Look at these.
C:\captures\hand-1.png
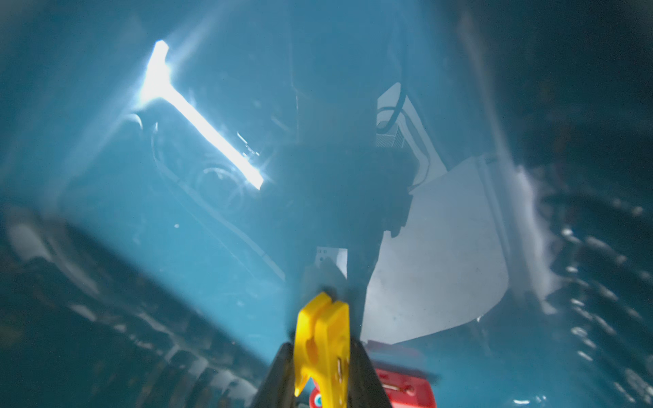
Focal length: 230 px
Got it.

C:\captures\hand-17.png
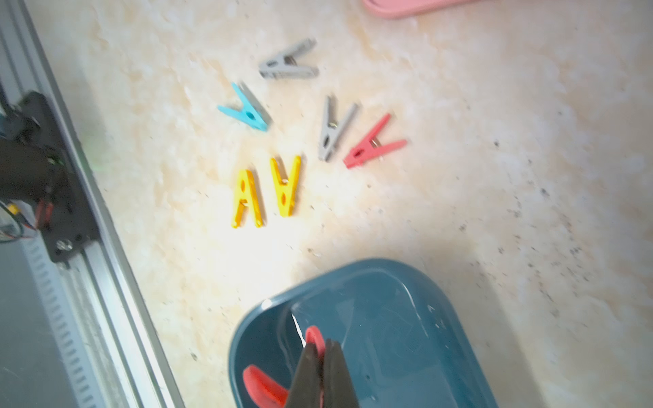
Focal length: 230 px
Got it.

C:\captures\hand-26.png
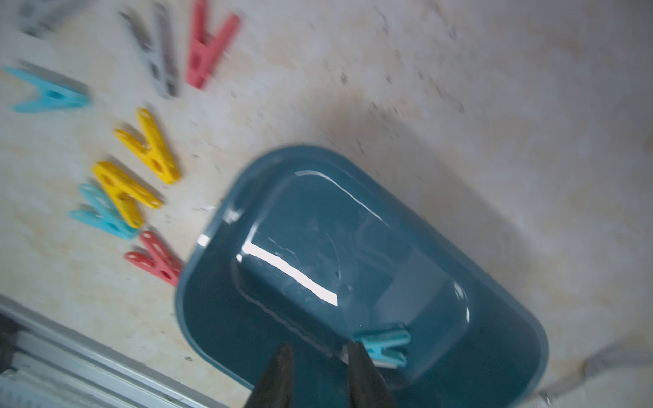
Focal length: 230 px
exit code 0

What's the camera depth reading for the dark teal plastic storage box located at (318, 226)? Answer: 203 mm.
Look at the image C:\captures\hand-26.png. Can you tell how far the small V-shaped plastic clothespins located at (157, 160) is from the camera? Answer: 187 mm.
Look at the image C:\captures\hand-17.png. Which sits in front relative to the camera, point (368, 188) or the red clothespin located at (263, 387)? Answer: The red clothespin located at (263, 387).
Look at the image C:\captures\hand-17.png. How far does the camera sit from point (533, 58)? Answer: 189 mm.
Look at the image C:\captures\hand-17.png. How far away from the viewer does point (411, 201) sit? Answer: 207 mm.
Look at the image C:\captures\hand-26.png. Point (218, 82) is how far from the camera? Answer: 179 mm.
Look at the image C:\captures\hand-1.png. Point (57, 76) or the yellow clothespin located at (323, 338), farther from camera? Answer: The yellow clothespin located at (323, 338).
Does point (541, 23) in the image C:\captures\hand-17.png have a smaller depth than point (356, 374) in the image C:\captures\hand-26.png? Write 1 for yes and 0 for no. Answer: 0
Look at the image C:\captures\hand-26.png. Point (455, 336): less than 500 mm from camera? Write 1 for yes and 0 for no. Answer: 1
